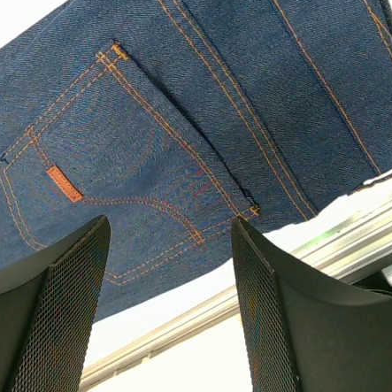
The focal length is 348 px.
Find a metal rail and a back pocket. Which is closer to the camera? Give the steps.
Metal rail: pixel (378, 216), depth ≈ 27.0 cm
Back pocket: pixel (122, 163), depth ≈ 23.4 cm
Comparison: 23.4 < 27.0
Closer: back pocket
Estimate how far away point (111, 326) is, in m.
0.36
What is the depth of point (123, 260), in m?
0.28
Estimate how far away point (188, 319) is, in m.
0.34
